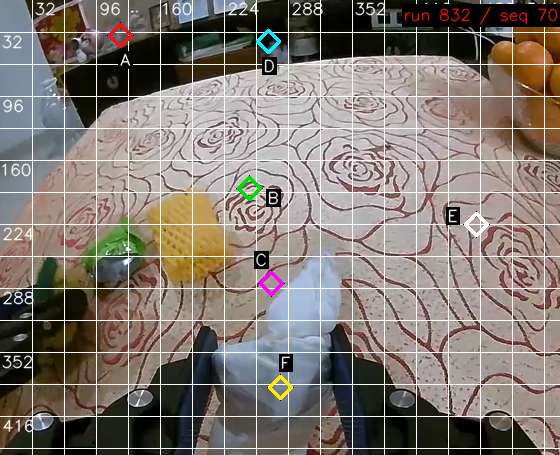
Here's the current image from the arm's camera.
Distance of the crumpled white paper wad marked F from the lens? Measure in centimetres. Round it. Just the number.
9

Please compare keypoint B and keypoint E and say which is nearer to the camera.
keypoint E

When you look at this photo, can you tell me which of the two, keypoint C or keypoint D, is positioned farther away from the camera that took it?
keypoint D

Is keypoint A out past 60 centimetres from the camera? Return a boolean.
true

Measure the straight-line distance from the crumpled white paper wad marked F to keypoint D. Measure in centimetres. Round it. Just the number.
146

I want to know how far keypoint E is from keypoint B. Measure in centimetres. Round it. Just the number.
18

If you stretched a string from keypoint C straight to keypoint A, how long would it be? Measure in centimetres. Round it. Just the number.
149

